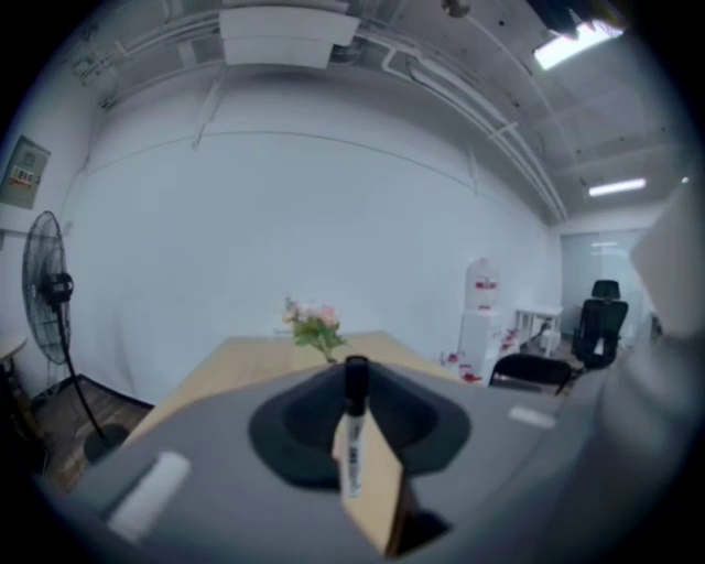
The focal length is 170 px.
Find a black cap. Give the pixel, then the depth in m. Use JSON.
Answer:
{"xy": [356, 386], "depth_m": 0.109}

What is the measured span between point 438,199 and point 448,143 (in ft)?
2.92

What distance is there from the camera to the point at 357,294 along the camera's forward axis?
42.17 inches

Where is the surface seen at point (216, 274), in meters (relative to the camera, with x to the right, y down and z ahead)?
(-0.806, -0.044, 0.807)

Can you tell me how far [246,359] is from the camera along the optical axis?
615 mm

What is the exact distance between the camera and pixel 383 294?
1130mm

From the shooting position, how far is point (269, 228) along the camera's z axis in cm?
89.2

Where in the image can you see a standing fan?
(50, 292)

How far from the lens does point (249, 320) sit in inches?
34.44

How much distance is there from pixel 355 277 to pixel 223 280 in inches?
31.84

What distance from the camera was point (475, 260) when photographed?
135.4 centimetres

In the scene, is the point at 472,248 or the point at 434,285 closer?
the point at 434,285

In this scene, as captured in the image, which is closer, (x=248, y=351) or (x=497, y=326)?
(x=248, y=351)

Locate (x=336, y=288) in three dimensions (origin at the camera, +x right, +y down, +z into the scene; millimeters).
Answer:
(-111, 36, 1027)

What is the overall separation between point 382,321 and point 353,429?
1054mm

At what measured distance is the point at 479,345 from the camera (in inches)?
47.15

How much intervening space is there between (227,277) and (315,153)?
98.6 centimetres

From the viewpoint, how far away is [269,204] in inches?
34.82

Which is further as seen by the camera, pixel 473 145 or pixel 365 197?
pixel 473 145
